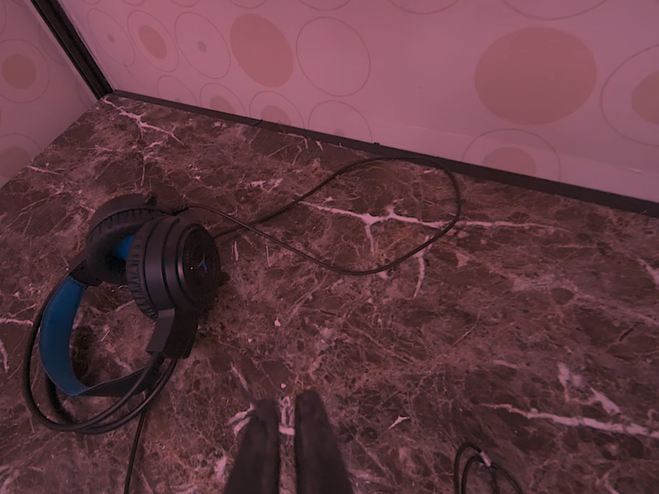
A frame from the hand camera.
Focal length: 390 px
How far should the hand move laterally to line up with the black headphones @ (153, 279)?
119 mm left
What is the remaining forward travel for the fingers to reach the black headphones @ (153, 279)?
approximately 223 mm
